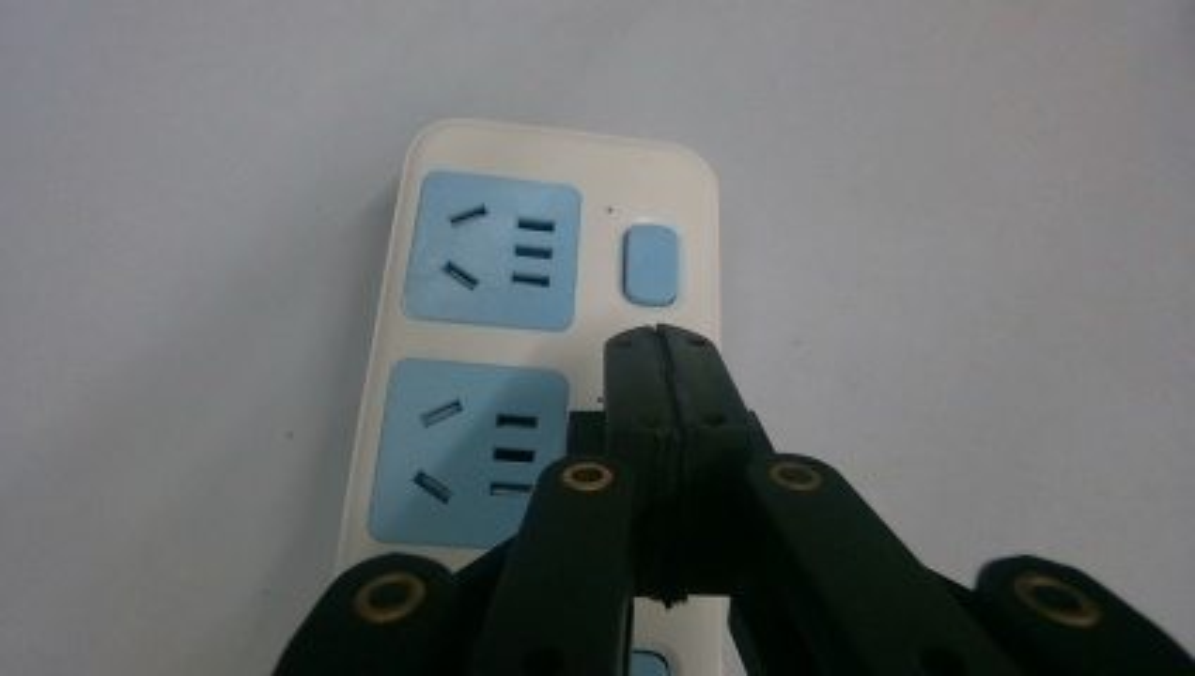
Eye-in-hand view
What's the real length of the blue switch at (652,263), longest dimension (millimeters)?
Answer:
18 mm
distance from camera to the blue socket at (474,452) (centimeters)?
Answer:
11.5 cm
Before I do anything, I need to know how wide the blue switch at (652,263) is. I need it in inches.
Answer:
0.5 in
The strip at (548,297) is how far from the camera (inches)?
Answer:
5.0 in
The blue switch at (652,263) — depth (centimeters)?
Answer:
13.1 cm
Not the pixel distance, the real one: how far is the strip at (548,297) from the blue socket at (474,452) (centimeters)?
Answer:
3.4 cm
